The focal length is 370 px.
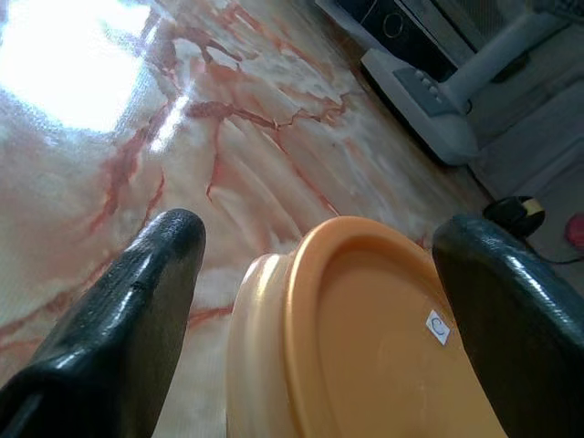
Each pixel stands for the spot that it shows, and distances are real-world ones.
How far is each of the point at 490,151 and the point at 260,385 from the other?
2.935 feet

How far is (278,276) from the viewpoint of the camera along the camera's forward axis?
112 mm

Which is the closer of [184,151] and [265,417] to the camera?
[265,417]

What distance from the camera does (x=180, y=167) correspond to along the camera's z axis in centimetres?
18.9

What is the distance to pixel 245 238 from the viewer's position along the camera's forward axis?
0.624ft

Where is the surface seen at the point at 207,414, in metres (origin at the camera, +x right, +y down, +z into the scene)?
(-0.029, 0.065, 0.124)

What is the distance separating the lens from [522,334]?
0.220 feet

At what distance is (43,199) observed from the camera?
13.3 cm

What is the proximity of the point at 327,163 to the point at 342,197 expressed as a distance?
0.117 feet

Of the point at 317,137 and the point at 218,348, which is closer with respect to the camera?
the point at 218,348

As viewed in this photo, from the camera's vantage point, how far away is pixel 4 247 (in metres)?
0.116

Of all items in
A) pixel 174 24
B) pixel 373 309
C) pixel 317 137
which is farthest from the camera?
pixel 317 137

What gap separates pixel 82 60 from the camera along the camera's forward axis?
0.604 feet

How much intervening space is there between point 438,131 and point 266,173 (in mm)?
384

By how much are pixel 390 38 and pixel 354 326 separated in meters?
0.828

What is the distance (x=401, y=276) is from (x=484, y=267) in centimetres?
8.5

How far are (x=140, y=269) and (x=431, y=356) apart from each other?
4.78 inches

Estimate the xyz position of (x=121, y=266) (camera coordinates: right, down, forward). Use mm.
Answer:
(-33, 9, 71)

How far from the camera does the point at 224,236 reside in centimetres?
18.2

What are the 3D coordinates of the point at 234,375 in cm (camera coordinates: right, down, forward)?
(-1.6, 4.1, 9.9)

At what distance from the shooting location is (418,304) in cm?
16.0

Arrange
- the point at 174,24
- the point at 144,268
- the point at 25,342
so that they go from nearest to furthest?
the point at 144,268
the point at 25,342
the point at 174,24
